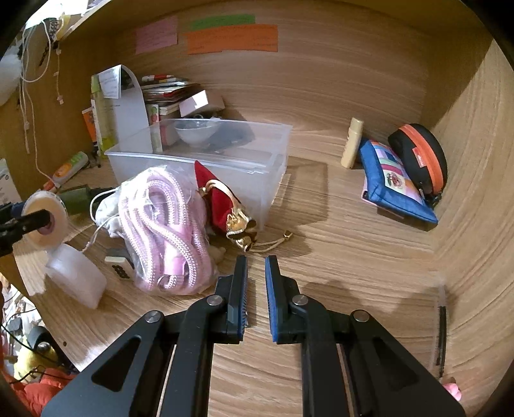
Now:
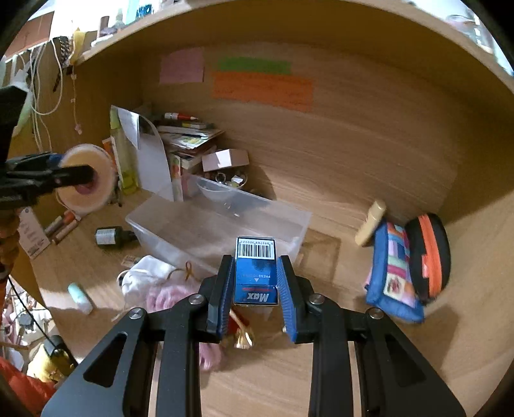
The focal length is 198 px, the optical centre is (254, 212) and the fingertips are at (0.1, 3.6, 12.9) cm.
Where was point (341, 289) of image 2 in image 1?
[339, 199]
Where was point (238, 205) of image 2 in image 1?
[218, 145]
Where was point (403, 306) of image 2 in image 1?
[410, 201]
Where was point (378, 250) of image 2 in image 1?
[367, 157]
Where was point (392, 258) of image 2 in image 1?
[383, 159]
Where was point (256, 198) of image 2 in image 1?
[235, 122]
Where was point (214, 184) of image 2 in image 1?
[192, 122]
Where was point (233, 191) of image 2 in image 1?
[211, 126]
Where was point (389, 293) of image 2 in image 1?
[392, 186]
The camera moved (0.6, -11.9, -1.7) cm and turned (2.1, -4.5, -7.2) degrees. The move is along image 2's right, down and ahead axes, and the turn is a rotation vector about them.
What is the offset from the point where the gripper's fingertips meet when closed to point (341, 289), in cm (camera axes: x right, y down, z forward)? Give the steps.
Same point in image 1: (339, 199)
Lens distortion: too large to triangulate
Estimated depth ≈ 28.6 cm
Right of the camera ≈ 14.4 cm
Down from the camera ≈ 12.8 cm
Offset = (right, down, depth) − fingertips = (14.4, 12.8, 28.6) − (0.1, 3.6, 12.9) = (14.3, 9.2, 15.7) cm
Between the fingers? no
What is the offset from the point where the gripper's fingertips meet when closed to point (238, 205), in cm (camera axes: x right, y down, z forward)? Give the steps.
Same point in image 1: (218, 145)
Lens distortion: too large to triangulate
Estimated depth ≈ 36.8 cm
Right of the camera = (x − centre x) × depth ÷ focal length = (238 − 254) × 36.8 ÷ 198 = -3.0 cm
Down from the camera = (y − centre y) × depth ÷ focal length = (205 − 212) × 36.8 ÷ 198 = -1.3 cm
Offset = (right, down, depth) − fingertips = (-3.0, -1.3, 36.8) − (0.1, 3.6, 12.9) = (-3.1, -4.9, 23.9) cm
Between the fingers? no
